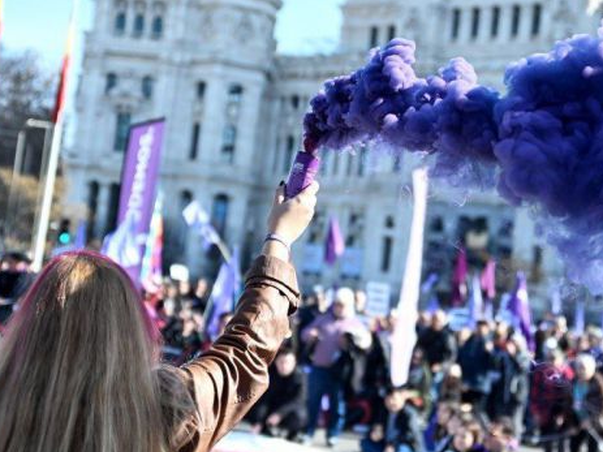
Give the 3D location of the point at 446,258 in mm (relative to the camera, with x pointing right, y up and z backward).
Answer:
(7482, -1691, -56952)

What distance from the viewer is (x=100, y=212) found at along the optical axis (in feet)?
229

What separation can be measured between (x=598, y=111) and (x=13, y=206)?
62062 millimetres

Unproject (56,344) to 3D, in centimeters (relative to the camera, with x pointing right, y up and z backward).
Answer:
(-49, -24, -229)

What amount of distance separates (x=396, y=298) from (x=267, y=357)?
197 ft

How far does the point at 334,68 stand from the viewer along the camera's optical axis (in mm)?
69743

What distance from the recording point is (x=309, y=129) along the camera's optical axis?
482cm

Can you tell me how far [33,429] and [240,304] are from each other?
695 millimetres

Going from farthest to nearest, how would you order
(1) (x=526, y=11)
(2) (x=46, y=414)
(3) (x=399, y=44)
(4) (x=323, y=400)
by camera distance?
(1) (x=526, y=11) → (4) (x=323, y=400) → (3) (x=399, y=44) → (2) (x=46, y=414)

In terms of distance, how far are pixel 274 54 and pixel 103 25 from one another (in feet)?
36.1

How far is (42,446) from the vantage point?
7.30 feet

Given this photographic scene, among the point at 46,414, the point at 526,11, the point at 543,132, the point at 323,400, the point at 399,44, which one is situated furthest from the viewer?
the point at 526,11

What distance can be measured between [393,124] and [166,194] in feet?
215

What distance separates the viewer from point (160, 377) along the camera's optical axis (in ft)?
8.02

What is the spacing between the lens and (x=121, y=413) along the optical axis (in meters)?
2.27

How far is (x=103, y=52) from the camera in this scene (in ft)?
234

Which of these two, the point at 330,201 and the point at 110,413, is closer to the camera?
the point at 110,413

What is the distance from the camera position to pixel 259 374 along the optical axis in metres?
2.72

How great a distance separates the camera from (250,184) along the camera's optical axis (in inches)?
2780

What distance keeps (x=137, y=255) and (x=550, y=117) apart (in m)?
15.1

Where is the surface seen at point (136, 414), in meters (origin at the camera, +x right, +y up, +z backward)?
(-0.33, -0.38, -2.28)

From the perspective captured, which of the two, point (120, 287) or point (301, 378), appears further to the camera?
point (301, 378)

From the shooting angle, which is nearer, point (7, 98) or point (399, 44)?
point (399, 44)
